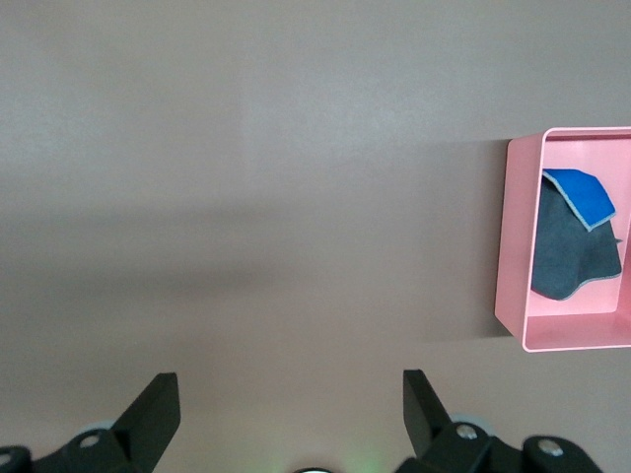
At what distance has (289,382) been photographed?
670mm

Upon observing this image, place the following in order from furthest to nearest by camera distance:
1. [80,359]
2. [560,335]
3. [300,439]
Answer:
[300,439] > [80,359] > [560,335]

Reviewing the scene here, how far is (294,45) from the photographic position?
549 mm

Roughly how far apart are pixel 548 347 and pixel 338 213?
14.73 inches

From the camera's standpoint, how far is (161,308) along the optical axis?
0.630 m

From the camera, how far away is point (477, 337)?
26.21 inches

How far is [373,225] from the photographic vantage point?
612mm

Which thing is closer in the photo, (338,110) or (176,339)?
(338,110)

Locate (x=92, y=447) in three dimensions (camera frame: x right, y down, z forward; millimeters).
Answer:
(-60, 56, 101)

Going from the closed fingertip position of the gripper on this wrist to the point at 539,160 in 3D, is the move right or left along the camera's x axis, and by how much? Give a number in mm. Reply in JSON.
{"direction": "right", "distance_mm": 309}

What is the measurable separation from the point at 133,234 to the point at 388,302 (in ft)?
1.406

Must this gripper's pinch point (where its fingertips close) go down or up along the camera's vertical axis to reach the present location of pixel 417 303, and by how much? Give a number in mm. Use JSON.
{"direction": "down", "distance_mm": 50}

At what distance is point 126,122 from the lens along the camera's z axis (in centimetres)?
56.3

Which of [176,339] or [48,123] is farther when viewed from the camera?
[176,339]

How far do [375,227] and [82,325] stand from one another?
0.512 m

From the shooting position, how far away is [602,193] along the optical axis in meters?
0.609

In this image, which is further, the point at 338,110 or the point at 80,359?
the point at 80,359

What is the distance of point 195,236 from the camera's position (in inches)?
23.81

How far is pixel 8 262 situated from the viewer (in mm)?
602

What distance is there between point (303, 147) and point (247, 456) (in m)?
0.567

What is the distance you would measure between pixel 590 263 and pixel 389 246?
0.342 metres

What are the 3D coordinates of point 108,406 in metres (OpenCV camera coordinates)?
(-0.369, 0.297, 0.666)

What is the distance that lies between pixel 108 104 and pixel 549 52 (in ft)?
2.164

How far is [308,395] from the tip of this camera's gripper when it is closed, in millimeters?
559

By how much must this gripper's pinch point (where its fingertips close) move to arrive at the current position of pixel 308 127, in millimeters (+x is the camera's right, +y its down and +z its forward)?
(-4, -226, 411)

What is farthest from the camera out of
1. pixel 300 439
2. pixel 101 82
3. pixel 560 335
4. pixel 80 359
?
pixel 300 439

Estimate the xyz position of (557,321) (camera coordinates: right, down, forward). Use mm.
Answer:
(405, 142, 640)
